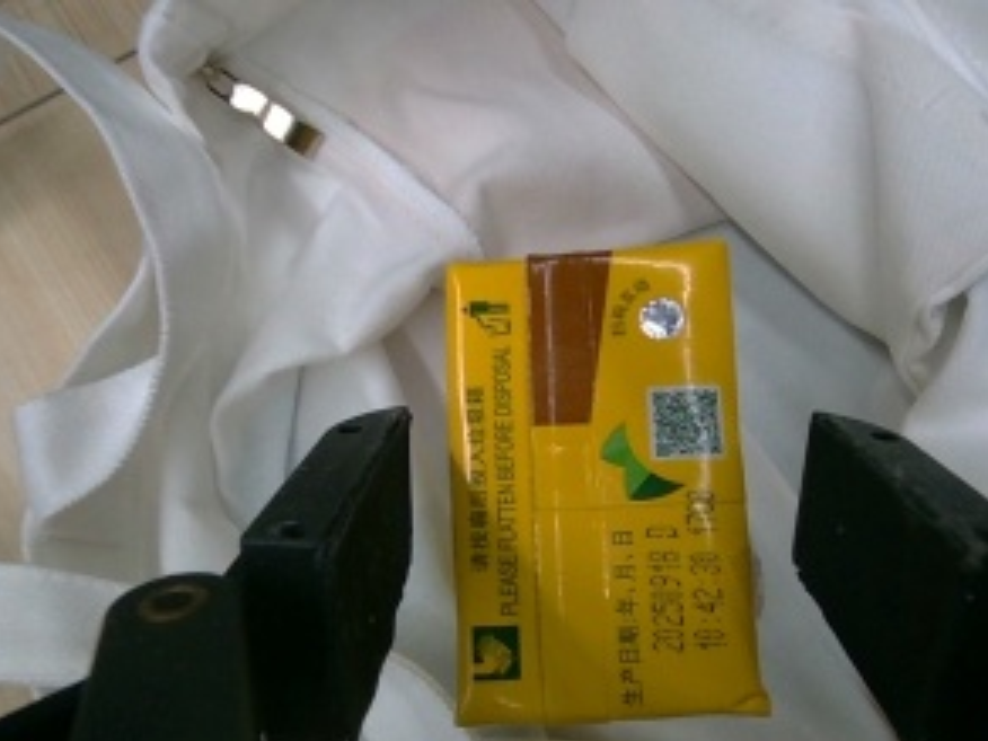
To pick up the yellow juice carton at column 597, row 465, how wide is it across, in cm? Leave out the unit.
4
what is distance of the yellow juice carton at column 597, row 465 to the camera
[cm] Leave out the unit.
10
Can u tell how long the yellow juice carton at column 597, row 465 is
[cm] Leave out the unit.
6
